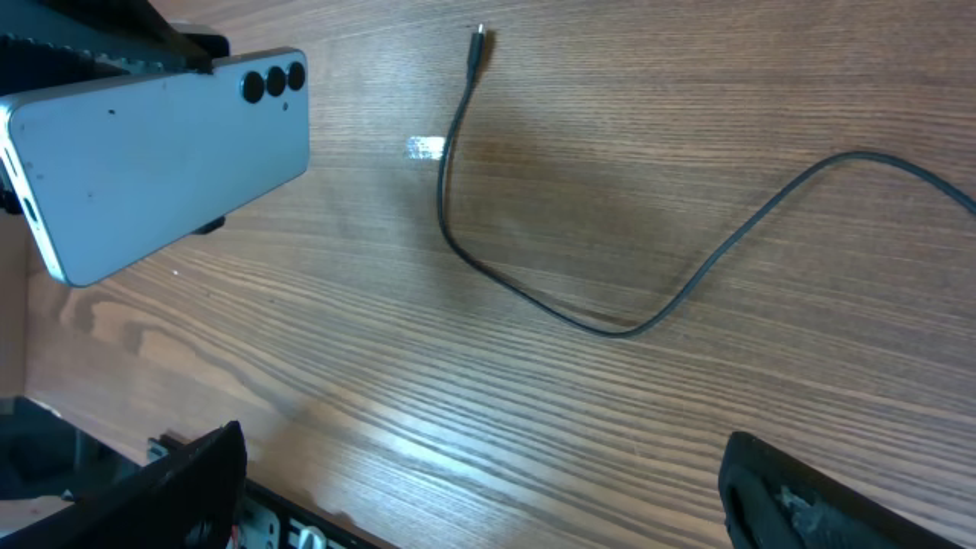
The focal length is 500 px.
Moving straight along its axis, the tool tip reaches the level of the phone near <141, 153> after 11.4 centimeters.
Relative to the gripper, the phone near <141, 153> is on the left.
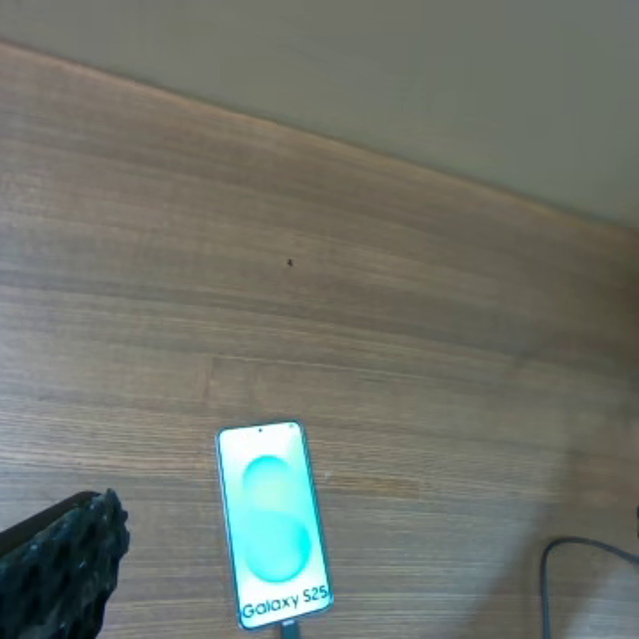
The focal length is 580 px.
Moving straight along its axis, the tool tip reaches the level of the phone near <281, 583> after 22.2 centimeters.
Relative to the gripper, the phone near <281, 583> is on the left.
